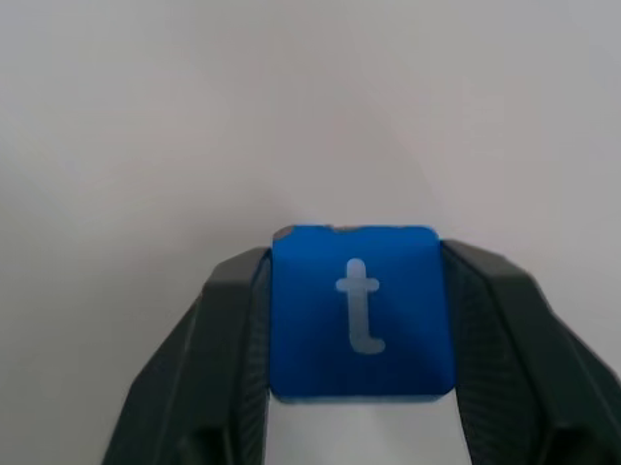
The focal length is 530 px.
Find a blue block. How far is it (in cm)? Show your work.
Location: (358, 296)
Endpoints: (362, 227), (362, 396)
Apparent size = 396 − 227 = 169 px
True size ≈ 3.1 cm
Distance from the camera = focal length × true size ÷ apparent size = 530 × 3.1 ÷ 169 = 9.7 cm
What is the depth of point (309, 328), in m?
0.09
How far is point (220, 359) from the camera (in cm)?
6.4
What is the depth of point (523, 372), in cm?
6.2
